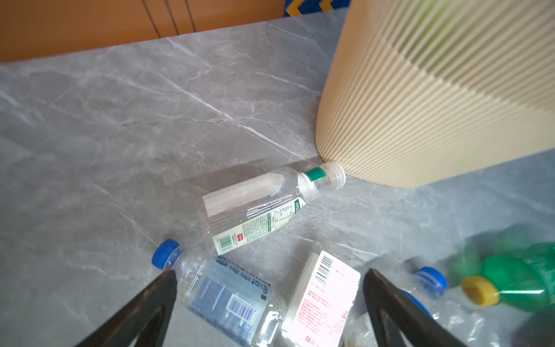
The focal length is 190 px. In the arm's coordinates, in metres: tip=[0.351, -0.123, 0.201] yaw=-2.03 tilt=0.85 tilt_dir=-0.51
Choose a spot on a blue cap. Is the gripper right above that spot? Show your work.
Blue cap: at (168, 252)
Where the gripper would land: (261, 264)
Offset right in the picture ≈ -0.109 m
Offset up in the picture ≈ 0.016 m
Picture right, in the arm's axes = (cos(yaw), sin(yaw)) = (cos(-2.03), sin(-2.03)) = (-0.443, -0.896)
Picture up, in the arm's axes = (-sin(yaw), cos(yaw)) = (0.896, -0.443)
Move = offset right · picture right + offset up · picture up = -0.109 · (-0.443, -0.896) + 0.016 · (0.896, -0.443) = (0.063, 0.091) m
Target = tip + move = (0.351, -0.123) + (0.063, 0.091) = (0.414, -0.032) m
Length of the move = √(0.063² + 0.091²) = 0.111 m
Lined up (within 0.02 m)? 0.111 ≥ 0.02, so no
